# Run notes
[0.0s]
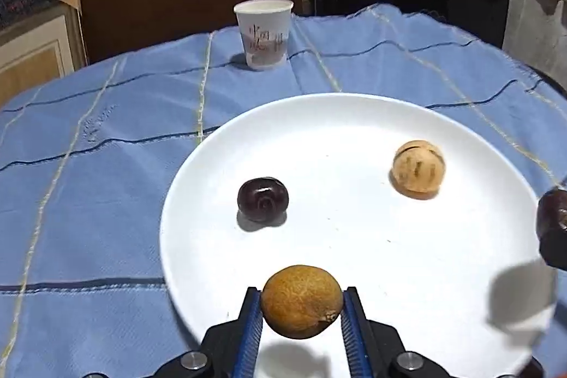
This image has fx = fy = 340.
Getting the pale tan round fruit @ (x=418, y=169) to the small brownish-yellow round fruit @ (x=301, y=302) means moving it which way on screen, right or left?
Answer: left
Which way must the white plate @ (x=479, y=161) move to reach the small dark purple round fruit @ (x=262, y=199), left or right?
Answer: left
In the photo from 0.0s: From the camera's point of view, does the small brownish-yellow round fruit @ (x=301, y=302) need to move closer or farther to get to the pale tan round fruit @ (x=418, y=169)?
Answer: farther
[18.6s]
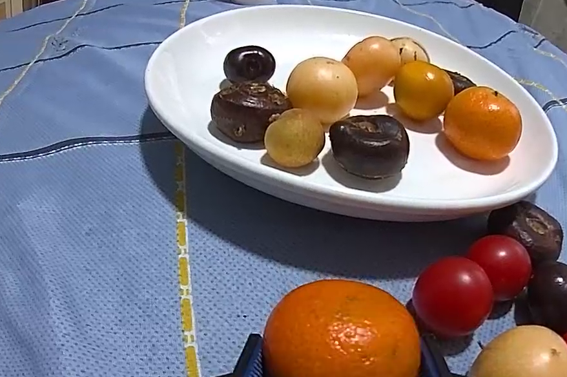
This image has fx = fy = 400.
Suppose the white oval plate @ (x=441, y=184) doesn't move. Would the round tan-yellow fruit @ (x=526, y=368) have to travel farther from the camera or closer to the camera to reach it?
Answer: farther
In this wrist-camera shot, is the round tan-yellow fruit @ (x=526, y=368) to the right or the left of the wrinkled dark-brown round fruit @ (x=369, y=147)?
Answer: right
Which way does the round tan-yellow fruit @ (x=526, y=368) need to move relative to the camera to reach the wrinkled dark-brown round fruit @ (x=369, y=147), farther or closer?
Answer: farther
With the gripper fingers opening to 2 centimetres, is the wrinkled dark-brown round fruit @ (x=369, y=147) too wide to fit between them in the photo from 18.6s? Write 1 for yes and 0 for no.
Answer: 1
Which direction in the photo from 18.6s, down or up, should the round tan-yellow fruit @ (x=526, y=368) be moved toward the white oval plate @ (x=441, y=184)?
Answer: up
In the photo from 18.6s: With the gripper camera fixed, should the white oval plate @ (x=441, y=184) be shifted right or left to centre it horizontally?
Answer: left
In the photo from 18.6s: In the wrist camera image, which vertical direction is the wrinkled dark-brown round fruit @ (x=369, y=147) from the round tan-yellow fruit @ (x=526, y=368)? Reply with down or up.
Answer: up
